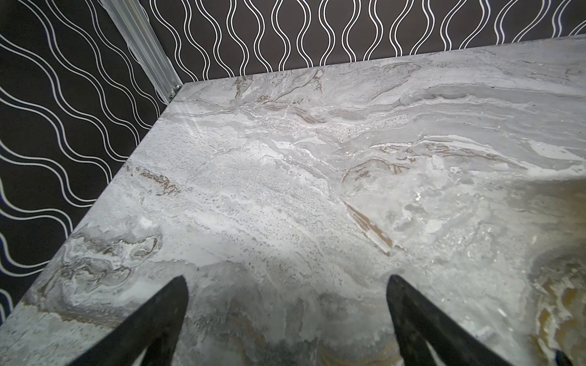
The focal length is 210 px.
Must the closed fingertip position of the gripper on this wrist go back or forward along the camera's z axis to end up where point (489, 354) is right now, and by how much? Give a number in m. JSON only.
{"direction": "back", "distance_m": 0.039}

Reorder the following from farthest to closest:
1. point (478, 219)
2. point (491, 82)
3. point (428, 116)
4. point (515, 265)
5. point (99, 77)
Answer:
point (99, 77)
point (491, 82)
point (428, 116)
point (478, 219)
point (515, 265)

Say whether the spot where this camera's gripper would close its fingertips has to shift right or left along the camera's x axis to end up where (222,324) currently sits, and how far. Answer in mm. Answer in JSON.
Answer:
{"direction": "left", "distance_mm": 45}

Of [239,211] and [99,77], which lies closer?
[239,211]

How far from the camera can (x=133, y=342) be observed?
0.06m

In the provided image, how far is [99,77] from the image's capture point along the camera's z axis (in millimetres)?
321

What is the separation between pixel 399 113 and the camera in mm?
256

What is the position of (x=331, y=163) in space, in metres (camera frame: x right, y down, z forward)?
(0.044, -0.012, 0.219)

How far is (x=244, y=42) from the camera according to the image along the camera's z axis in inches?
15.57

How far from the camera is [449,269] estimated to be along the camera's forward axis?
0.14m

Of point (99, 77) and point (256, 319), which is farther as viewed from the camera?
point (99, 77)

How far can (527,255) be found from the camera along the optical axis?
0.14 m

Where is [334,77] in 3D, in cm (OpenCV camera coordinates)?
(7.3, -15.4, 34.0)

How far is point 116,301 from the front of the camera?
0.16m

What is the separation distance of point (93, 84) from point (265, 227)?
0.35m

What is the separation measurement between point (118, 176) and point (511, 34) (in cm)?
63.5

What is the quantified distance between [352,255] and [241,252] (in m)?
0.09

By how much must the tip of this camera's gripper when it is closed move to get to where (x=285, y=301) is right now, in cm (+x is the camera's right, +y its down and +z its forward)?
(-0.2, 3.1, 4.9)

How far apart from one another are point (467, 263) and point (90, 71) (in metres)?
0.50

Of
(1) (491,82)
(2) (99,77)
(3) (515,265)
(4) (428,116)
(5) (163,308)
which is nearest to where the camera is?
(5) (163,308)

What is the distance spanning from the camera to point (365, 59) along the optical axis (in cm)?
39.2

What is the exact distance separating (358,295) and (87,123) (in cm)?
40.3

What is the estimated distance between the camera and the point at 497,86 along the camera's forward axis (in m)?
0.26

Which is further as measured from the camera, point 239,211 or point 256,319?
point 239,211

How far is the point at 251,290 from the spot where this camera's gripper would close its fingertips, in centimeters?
6.9

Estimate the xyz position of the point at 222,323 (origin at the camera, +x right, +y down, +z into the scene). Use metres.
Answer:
(-0.046, 0.094, 0.141)

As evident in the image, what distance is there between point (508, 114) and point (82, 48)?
566mm
